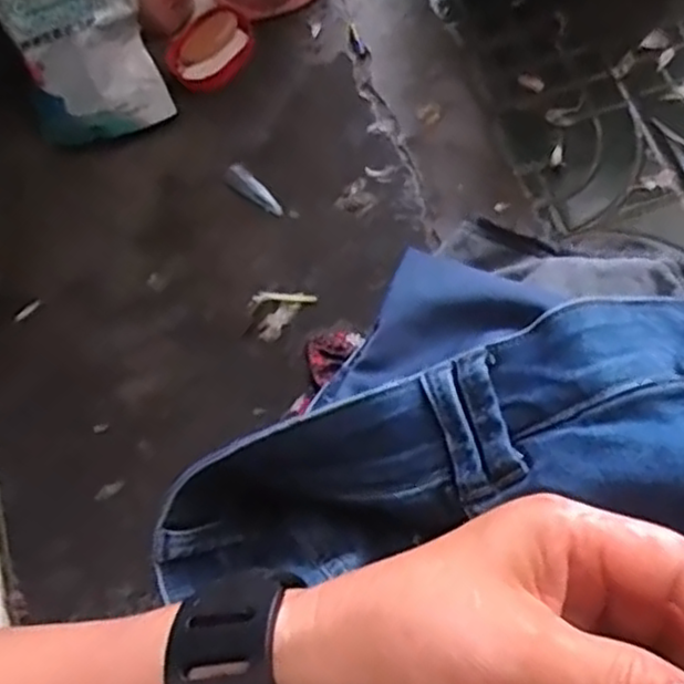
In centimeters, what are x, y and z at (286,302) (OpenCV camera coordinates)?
(-6.1, -4.4, 89.6)

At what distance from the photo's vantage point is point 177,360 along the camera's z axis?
891 millimetres

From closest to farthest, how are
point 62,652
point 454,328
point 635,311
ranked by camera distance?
point 62,652
point 635,311
point 454,328

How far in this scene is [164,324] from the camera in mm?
915

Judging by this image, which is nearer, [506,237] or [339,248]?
[506,237]

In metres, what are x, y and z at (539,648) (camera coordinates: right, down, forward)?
(0.053, 0.082, 0.201)

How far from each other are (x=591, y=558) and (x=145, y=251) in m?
0.812

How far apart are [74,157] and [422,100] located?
43.0cm

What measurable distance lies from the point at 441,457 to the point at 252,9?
0.861 metres

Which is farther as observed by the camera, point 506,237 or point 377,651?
point 506,237

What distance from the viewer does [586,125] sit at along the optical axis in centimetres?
96.5

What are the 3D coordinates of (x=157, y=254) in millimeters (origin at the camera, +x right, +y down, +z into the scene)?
(-215, -103, 952)

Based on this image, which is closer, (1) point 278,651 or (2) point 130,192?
(1) point 278,651

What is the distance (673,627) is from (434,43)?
0.946 m

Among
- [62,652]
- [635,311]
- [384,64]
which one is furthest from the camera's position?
[384,64]

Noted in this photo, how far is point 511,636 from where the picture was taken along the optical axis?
203mm

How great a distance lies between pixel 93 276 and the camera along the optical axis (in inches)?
38.19

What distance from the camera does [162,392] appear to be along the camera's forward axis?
2.905 feet

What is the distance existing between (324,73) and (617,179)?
1.289ft

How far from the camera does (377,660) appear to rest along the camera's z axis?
0.709 ft

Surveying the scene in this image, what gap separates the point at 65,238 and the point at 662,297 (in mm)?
792

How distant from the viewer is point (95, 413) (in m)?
0.888

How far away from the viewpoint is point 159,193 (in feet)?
3.228
